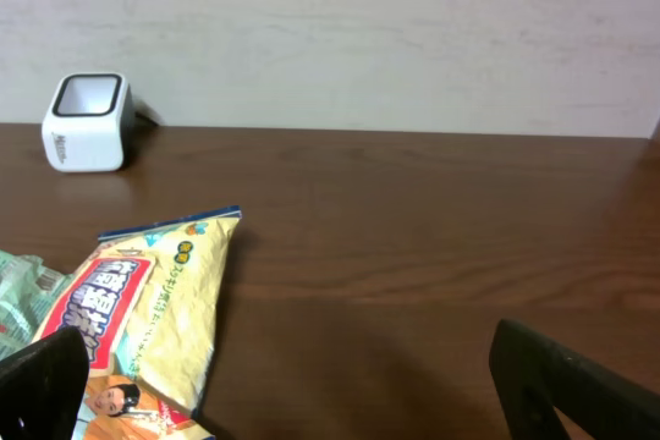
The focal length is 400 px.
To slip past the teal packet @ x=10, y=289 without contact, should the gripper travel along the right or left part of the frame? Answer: right
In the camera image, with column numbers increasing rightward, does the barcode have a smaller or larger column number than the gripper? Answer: smaller
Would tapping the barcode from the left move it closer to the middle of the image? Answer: yes
